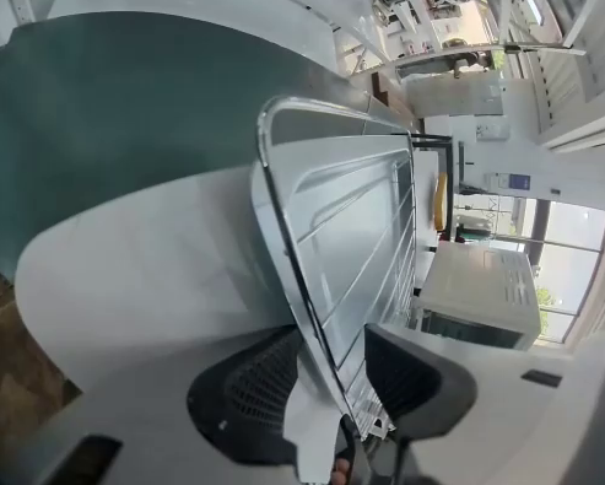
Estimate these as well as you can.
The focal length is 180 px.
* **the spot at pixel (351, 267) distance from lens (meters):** 0.156
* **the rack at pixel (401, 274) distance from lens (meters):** 0.264
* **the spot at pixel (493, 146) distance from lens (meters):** 2.170
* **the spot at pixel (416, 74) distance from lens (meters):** 2.349
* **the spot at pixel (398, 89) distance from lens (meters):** 2.215
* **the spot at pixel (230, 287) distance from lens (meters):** 0.088
